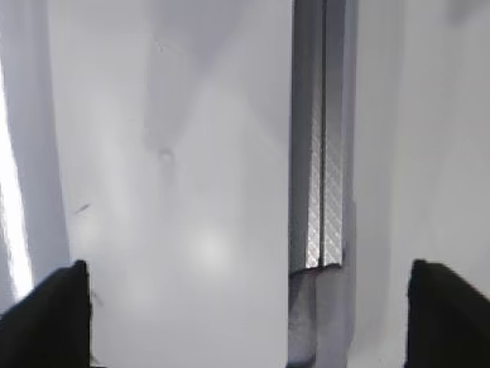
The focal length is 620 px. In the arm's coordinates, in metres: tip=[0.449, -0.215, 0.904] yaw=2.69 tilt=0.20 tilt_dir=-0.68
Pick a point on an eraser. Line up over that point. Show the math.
Eraser: pixel (171, 146)
Where the gripper would land: (271, 217)
Offset right in the picture ≈ -0.026 m
Offset up in the picture ≈ 0.017 m
Picture right, in the arm's axes = (cos(yaw), sin(yaw)) = (cos(2.69), sin(2.69)) = (-0.900, 0.436)
Picture up, in the arm's axes = (-sin(yaw), cos(yaw)) = (-0.436, -0.900)
Move = offset right × picture right + offset up × picture up = -0.026 × (-0.900, 0.436) + 0.017 × (-0.436, -0.900) = (0.016, -0.027) m
New position = tip + move = (0.449, -0.215) + (0.016, -0.027) = (0.465, -0.242) m
Length of the move = √(0.016² + (-0.027)²) = 0.031 m
Lined up before moving (within 0.02 m)? 0.031 ≥ 0.02, so no
